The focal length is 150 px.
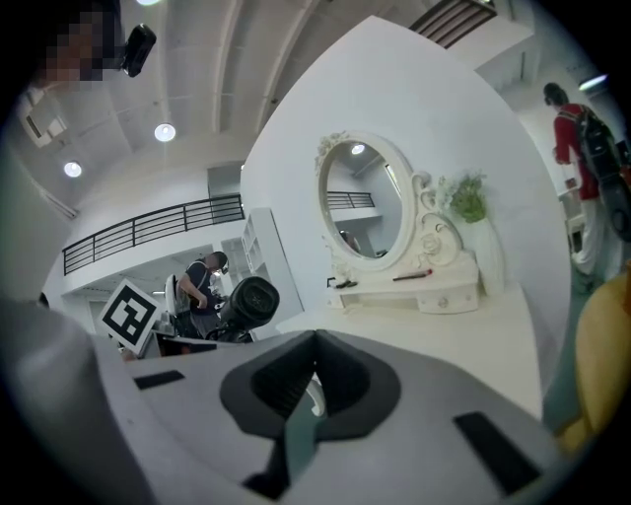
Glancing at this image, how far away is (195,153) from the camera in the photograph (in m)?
3.33

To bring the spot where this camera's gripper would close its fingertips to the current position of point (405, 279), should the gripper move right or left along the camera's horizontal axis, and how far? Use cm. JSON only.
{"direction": "right", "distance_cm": 33.3}

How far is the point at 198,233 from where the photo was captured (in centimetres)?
297.6

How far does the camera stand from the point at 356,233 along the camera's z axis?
2.433ft

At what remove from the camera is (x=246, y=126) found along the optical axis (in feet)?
12.76

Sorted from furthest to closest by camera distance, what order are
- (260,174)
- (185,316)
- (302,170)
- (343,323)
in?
(260,174)
(185,316)
(302,170)
(343,323)

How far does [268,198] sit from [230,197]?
265.6 cm

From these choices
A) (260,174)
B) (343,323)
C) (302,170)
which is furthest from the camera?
(260,174)

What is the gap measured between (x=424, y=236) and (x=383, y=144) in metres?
0.37

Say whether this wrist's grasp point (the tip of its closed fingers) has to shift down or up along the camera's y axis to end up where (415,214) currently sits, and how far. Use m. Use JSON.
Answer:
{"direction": "up", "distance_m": 0.184}

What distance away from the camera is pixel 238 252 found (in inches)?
129.34

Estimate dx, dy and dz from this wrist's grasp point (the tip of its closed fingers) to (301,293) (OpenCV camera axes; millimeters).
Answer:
(-166, 387, 1492)

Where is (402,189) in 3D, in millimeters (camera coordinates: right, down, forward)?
(294, -218, 449)

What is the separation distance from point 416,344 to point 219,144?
593.2 cm

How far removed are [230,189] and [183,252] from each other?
2.15 m

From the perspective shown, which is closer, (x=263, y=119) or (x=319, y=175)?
(x=319, y=175)

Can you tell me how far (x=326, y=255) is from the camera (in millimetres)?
1017

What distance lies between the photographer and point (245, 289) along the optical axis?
18.5cm

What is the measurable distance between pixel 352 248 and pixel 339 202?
256 millimetres

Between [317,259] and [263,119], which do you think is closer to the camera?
[317,259]

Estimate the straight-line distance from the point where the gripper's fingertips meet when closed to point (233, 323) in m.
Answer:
0.16

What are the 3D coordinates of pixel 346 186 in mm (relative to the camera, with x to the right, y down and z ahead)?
(151, -339, 717)

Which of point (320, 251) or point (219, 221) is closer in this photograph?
point (320, 251)

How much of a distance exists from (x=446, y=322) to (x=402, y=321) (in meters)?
0.13

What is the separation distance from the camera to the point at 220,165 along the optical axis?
11.701 feet

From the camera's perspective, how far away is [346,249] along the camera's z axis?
785 millimetres

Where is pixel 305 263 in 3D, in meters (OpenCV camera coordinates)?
(-0.106, 0.094, 1.325)
